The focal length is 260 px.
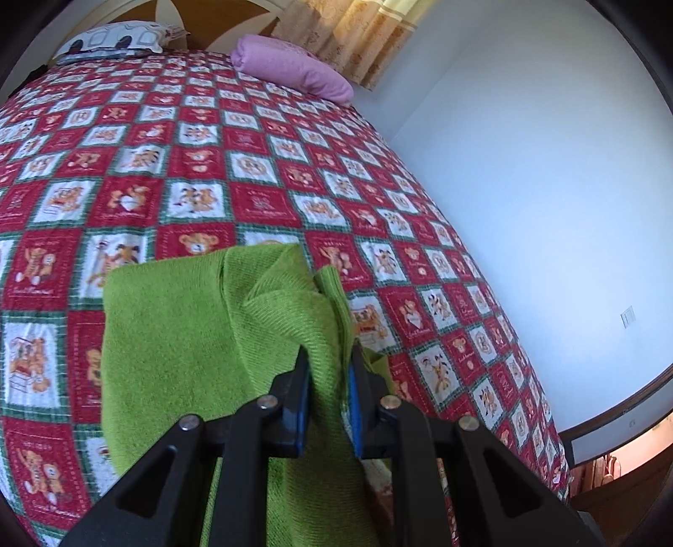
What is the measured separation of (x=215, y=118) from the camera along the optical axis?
1.340 feet

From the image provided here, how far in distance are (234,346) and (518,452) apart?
518 mm

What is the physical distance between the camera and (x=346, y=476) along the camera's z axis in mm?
90

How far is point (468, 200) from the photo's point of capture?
1.349m

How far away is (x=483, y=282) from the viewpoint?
24.39 inches

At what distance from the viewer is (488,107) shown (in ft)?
3.721

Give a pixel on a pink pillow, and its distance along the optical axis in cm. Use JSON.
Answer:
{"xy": [294, 67], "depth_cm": 72.8}

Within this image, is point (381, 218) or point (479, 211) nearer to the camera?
point (381, 218)

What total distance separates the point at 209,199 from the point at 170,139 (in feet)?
0.573

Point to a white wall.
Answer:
[547,168]

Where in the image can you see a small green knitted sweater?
(202, 336)

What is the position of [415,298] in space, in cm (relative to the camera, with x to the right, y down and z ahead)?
(14.0, 1.8, 39.5)

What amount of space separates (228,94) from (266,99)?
0.131m

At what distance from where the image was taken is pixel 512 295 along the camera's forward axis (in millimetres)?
1119

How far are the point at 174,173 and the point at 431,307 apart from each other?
0.446 m

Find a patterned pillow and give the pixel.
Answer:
(113, 40)

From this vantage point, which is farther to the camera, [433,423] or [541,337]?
[541,337]

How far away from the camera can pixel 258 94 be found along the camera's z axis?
610 millimetres

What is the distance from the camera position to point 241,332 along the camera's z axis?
0.142 m

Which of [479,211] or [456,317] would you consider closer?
[456,317]

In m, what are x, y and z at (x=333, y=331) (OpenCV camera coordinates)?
(0.002, 0.021, 0.119)
